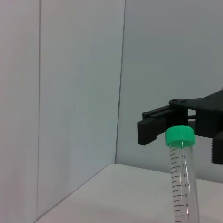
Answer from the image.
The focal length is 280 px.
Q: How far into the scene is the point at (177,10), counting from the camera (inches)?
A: ~30.8 inches
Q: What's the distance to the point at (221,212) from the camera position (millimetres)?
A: ~621 millimetres
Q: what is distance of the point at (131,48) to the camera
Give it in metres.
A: ~0.841 metres
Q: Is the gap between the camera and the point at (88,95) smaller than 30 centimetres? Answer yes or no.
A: no
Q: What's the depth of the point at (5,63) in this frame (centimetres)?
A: ~42.4 centimetres
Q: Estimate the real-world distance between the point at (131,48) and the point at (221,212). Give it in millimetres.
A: ~499 millimetres
